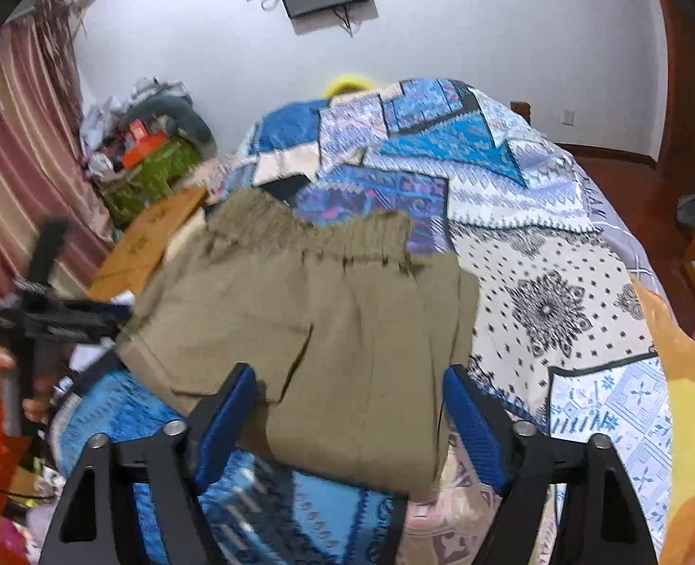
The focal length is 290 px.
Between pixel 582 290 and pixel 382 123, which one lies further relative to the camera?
pixel 382 123

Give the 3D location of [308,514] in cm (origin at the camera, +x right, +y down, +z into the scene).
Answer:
(-1.6, 9.6, 9.3)

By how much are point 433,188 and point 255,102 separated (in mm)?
1455

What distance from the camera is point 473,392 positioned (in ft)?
0.283

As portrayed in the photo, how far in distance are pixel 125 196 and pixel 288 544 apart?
1.882m

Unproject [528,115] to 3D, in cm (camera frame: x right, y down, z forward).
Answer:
(59.6, -56.0, 71.8)

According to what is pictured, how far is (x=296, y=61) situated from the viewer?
45.98 inches

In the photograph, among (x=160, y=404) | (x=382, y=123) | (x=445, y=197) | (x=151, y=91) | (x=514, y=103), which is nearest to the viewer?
(x=160, y=404)

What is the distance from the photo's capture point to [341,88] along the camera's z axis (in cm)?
126.4

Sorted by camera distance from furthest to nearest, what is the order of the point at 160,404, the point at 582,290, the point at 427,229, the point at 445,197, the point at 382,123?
the point at 382,123 → the point at 445,197 → the point at 427,229 → the point at 582,290 → the point at 160,404

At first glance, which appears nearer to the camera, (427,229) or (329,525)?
(329,525)

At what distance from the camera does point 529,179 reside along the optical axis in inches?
15.51

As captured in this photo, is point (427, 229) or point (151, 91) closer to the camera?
point (427, 229)

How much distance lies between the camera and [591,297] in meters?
0.221

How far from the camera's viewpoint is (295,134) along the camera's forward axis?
68.6 cm

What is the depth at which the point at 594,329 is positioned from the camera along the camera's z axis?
201 mm

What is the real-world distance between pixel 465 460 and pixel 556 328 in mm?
176

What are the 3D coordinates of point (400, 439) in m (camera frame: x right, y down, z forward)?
(0.020, 0.058, 0.097)

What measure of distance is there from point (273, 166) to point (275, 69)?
1.009 m

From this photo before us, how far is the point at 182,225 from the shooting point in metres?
0.688

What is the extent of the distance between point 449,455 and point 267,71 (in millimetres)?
1687

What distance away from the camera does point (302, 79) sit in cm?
125.0

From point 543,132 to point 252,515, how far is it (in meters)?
1.921
